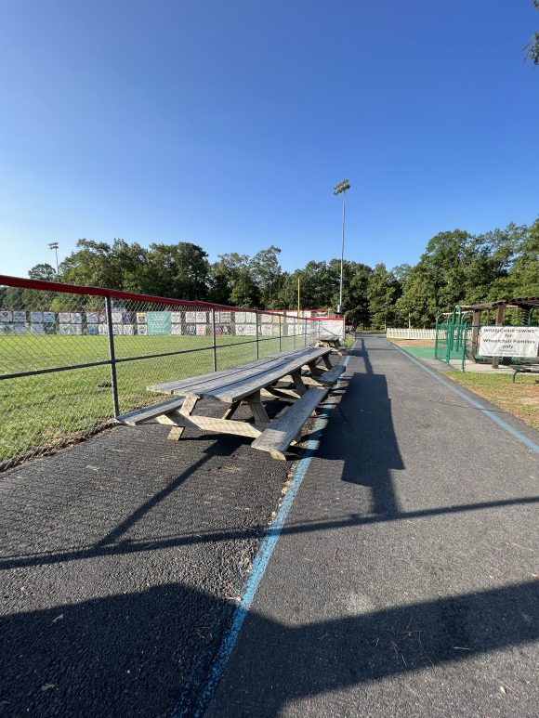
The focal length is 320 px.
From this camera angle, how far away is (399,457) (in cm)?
371

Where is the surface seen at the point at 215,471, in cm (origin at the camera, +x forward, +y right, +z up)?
(330, -57, -117)

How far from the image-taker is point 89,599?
1.79 m

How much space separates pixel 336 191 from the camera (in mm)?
31281

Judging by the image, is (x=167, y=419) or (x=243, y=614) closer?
(x=243, y=614)

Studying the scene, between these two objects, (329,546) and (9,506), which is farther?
(9,506)

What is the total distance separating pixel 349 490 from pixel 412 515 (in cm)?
55

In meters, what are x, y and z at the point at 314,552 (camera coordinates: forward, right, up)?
(2.16, 0.31, -1.32)

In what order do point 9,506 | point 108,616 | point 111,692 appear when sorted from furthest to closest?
point 9,506 → point 108,616 → point 111,692

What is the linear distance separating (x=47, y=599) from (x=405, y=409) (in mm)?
5598

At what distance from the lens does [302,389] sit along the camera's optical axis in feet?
19.1

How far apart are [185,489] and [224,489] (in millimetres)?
361

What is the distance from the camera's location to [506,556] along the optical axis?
2131 millimetres

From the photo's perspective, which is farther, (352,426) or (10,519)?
(352,426)

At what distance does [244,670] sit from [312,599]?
514mm

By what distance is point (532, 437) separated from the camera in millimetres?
4344

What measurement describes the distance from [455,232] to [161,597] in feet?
205

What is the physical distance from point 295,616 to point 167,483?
1.77 meters

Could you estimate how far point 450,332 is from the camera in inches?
521

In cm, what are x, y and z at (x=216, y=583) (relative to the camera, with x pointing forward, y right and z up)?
(190, -31, -134)

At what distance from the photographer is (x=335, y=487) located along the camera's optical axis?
3016 millimetres

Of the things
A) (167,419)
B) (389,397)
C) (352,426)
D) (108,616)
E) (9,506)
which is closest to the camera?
(108,616)

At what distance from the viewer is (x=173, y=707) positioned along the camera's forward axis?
4.20ft
